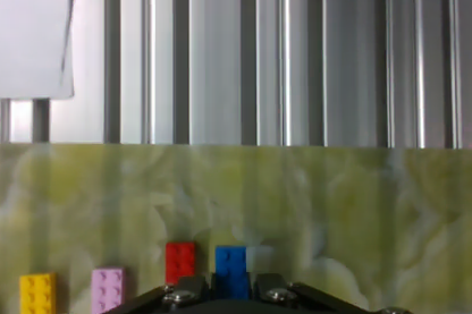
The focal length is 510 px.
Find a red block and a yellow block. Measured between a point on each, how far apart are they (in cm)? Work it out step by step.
Red block: at (180, 251), depth ≈ 28.4 cm
Yellow block: at (36, 282), depth ≈ 28.0 cm
Offset across the image ≈ 7.9 cm
Depth offset = 28.4 - 28.0 = 0.4 cm
Total distance = sqrt(offset across the image^2 + depth offset^2) = sqrt(7.9^2 + 0.4^2) = 7.9 cm
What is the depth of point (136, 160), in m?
0.296
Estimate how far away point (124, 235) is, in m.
0.293
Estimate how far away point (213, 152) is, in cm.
29.9
